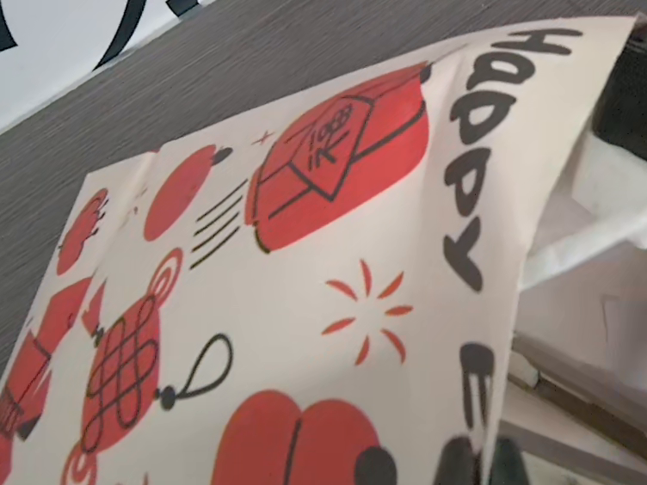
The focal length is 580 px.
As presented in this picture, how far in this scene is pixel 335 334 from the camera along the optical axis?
0.414 ft

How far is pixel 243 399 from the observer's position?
0.480ft

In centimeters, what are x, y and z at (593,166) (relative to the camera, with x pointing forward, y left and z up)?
(13.0, -6.6, 1.7)

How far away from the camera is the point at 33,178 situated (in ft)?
1.51

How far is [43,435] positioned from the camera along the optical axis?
0.729 ft

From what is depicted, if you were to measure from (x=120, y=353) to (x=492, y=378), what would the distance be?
14.2cm

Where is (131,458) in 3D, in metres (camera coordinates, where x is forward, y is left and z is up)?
(0.176, 0.046, -0.050)

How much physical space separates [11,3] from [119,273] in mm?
316

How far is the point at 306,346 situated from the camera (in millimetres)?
133

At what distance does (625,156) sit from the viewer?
0.12 m

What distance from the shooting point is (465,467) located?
0.09m

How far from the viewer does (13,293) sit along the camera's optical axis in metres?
0.43

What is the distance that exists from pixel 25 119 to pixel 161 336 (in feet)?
1.18

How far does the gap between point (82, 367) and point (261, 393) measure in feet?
0.33

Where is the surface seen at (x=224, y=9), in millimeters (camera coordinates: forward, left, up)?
(457, 72, 169)

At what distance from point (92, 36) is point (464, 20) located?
0.969 ft

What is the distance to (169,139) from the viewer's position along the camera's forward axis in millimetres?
431
